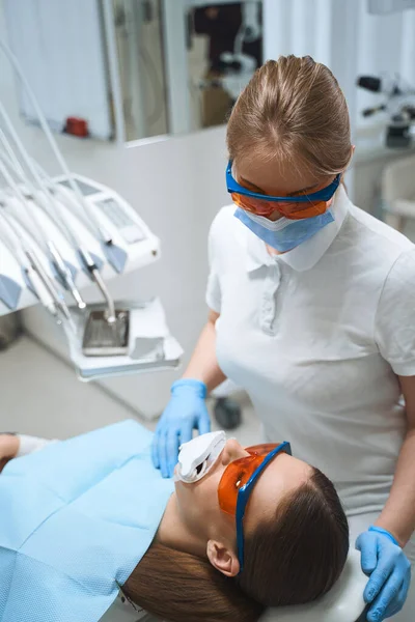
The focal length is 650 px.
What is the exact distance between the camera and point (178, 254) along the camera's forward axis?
237 centimetres

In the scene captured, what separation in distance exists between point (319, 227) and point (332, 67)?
116 centimetres

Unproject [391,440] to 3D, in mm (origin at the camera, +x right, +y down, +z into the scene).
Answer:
(360, 252, 1270)

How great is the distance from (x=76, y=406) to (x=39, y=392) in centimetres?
15

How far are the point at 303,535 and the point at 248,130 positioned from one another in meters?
0.66

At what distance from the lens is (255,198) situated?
3.46ft

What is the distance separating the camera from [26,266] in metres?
1.23

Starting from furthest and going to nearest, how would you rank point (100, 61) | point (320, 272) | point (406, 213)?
1. point (406, 213)
2. point (100, 61)
3. point (320, 272)

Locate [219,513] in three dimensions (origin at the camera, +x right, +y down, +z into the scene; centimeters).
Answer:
(2, 36, 115)

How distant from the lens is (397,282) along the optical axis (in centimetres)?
111

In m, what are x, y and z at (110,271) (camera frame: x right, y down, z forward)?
(-0.20, -0.08, 1.34)

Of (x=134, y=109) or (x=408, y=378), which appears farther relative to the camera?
(x=134, y=109)

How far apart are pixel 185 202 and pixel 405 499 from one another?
142 centimetres

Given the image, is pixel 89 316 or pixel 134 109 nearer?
pixel 89 316

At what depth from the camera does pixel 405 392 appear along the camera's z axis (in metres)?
1.19

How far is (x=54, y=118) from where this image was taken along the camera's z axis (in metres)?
1.94

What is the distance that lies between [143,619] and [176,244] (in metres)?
1.41

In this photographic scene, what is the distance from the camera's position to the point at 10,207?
138 cm

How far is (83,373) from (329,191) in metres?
0.57

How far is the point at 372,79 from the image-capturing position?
7.47ft

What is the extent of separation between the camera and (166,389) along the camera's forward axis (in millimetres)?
2504

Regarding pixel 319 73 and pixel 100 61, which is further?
pixel 100 61

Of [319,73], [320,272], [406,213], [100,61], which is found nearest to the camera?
[319,73]
